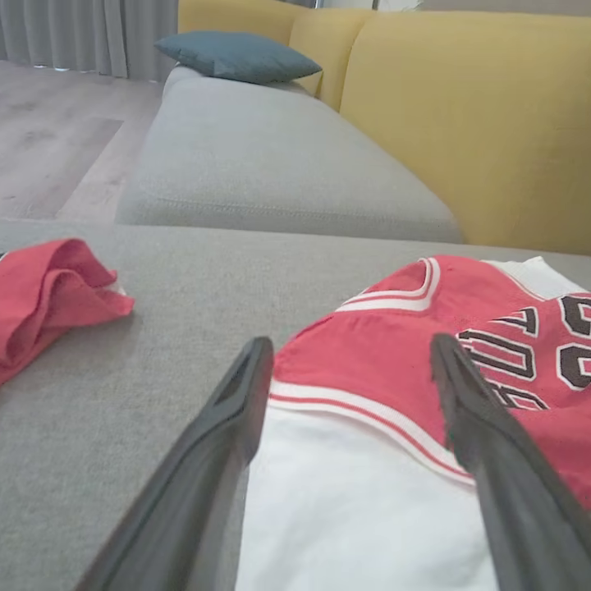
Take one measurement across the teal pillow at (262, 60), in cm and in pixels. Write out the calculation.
True size ~ 65.7 cm
Edge pixels: (156, 42), (321, 70)
Size in the image = sqrt((321 - 156)**2 + (70 - 42)**2) = 167 px
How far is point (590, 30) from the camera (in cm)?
57.2
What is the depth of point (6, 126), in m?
1.610
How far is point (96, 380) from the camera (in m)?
0.215
